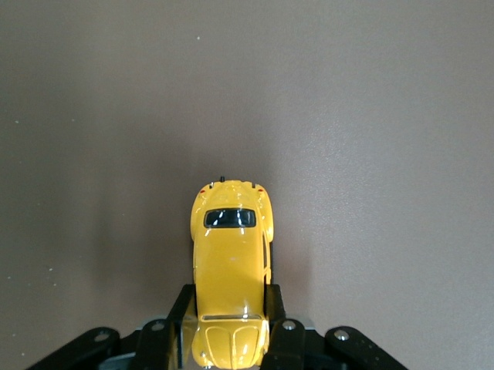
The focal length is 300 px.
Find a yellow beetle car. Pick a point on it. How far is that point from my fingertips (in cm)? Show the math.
Where the fingertips would meet: at (230, 301), depth ≈ 16.4 cm
Yellow beetle car: at (232, 230), depth ≈ 14.6 cm
Forward = object depth - fingertip depth = 14.6 - 16.4 = -1.8 cm
Right of the fingertips ≈ 0.2 cm
Down from the fingertips ≈ -4.1 cm
Straight-line distance = √(forward² + right² + down²) = √((-1.8)² + 0.2² + (-4.1)²) = 4.5 cm
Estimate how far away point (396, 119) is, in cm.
17.8
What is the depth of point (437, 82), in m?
0.18
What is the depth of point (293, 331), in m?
0.11
